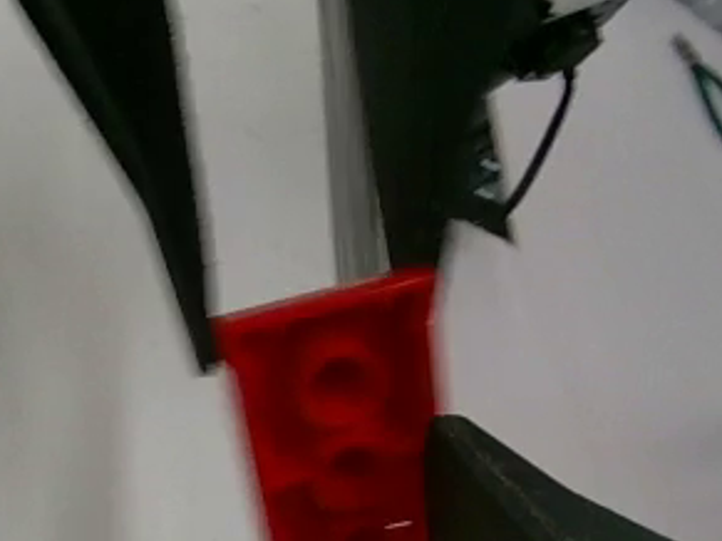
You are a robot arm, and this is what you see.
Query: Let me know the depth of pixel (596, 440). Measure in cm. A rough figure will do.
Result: Estimated at 65 centimeters.
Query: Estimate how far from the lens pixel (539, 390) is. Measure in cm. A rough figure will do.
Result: 62 centimeters from the camera.
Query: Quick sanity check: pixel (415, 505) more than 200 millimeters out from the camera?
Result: no
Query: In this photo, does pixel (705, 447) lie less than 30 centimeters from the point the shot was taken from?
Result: no
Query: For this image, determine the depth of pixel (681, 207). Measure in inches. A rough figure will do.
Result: Roughly 35 inches from the viewpoint.
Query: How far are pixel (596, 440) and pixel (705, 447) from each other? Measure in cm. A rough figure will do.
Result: Straight line: 14 centimeters.
